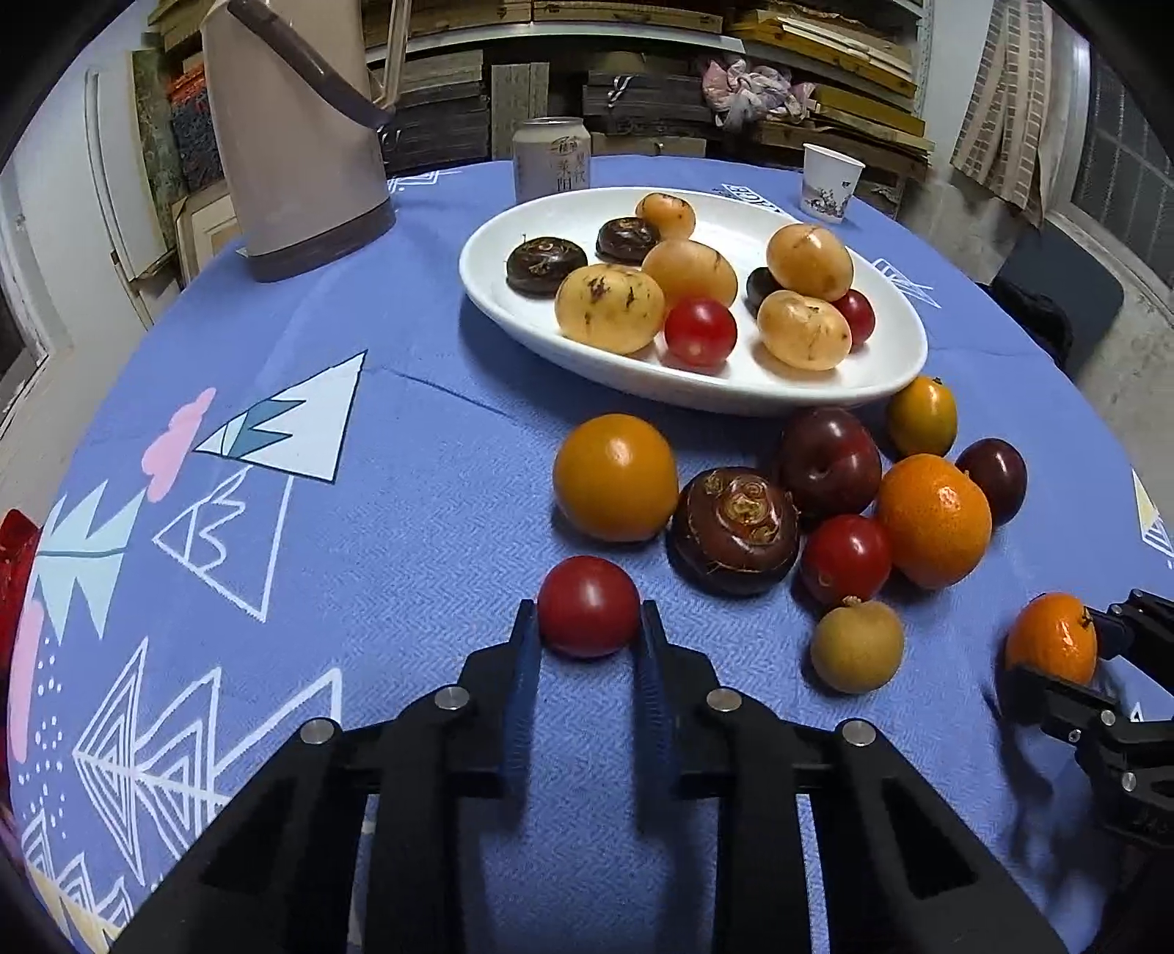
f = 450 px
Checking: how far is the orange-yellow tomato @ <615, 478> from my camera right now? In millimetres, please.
125 millimetres

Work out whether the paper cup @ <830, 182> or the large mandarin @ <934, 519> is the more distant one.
The paper cup

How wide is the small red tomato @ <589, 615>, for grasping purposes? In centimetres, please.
2.7 centimetres

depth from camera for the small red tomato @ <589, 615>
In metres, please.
0.110 metres

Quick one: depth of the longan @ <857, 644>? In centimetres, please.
10.3 centimetres

